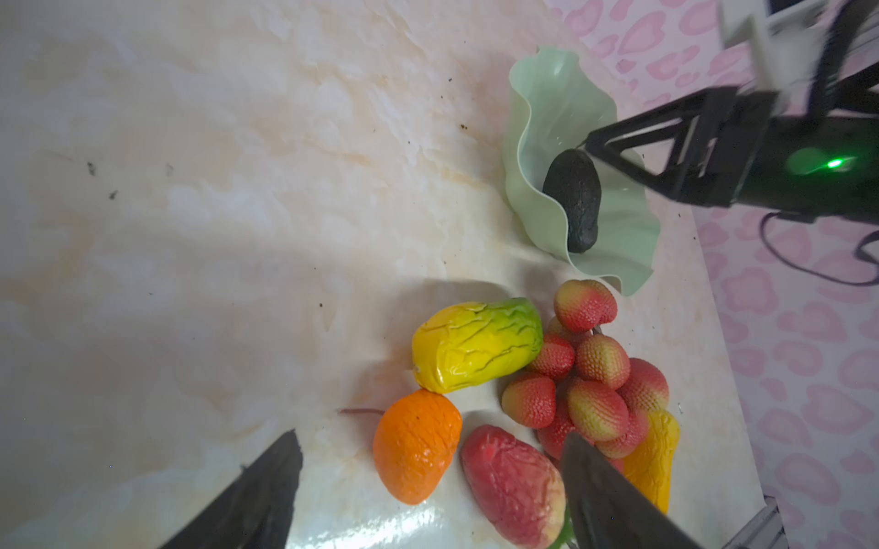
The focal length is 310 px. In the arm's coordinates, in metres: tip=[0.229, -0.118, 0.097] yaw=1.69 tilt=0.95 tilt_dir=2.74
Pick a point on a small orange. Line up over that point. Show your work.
Small orange: pixel (416, 439)
Going straight down, the gripper lands at: (329, 422)
Error right in the picture: about 0.030 m
Error up in the picture: about -0.007 m
Picture right, in the arm's axes = (cos(yaw), sin(yaw)) = (cos(1.69), sin(1.69)) = (-0.119, 0.993)
Picture up, in the arm's axes = (-sin(yaw), cos(yaw)) = (-0.993, -0.119)
Move = error right * picture right + error up * picture up = 0.030 * (-0.119, 0.993) + (-0.007) * (-0.993, -0.119) = (0.003, 0.031) m
Goal = tip + move = (0.229, -0.118) + (0.003, 0.031) = (0.232, -0.087) m
Distance to move = sqrt(0.003^2 + 0.031^2) = 0.031 m
Already lined up (within 0.02 m)? 0.031 >= 0.02, so no
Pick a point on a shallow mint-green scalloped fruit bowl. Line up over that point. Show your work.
Shallow mint-green scalloped fruit bowl: pixel (560, 105)
Going straight down, the gripper lands at: (329, 422)
Error right in the picture: about 0.207 m
Error up in the picture: about 0.278 m
Picture right, in the arm's axes = (cos(yaw), sin(yaw)) = (cos(1.69), sin(1.69)) = (-0.119, 0.993)
Picture up, in the arm's axes = (-sin(yaw), cos(yaw)) = (-0.993, -0.119)
Move = error right * picture right + error up * picture up = 0.207 * (-0.119, 0.993) + 0.278 * (-0.993, -0.119) = (-0.301, 0.172) m
Goal = tip + move = (0.229, -0.118) + (-0.301, 0.172) = (-0.072, 0.054) m
Distance to move = sqrt((-0.301)^2 + 0.172^2) = 0.347 m
Already lined up (within 0.02 m)? 0.347 >= 0.02, so no
